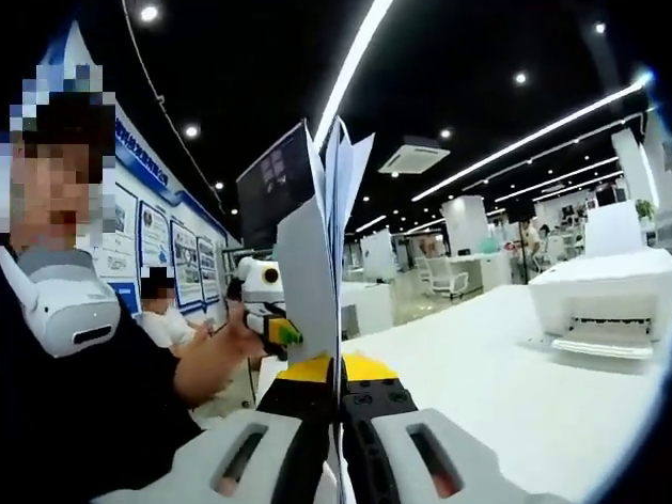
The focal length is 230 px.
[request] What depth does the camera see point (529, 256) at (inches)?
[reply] ~112.4 in
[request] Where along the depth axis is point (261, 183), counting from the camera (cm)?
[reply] ~103.0 cm
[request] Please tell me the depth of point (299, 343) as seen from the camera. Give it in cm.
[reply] ~22.3 cm
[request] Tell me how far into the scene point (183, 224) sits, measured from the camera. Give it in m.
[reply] ~2.653 m
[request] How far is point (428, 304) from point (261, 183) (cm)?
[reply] ~391.9 cm
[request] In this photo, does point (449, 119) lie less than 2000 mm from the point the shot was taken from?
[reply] Nope
